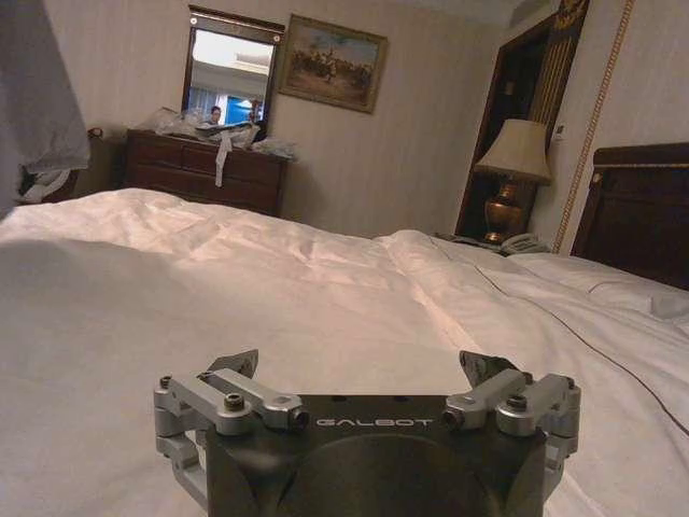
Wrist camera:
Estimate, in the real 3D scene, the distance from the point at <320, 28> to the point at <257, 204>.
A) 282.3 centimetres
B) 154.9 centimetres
B

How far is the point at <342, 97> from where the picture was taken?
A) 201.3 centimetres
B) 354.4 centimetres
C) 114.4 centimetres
B

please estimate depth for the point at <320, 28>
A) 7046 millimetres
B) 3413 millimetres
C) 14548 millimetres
B

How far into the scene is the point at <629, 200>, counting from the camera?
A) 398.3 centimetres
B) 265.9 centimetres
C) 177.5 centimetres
C

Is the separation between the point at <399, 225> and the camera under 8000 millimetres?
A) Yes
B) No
A

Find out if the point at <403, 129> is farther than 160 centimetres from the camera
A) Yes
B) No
A

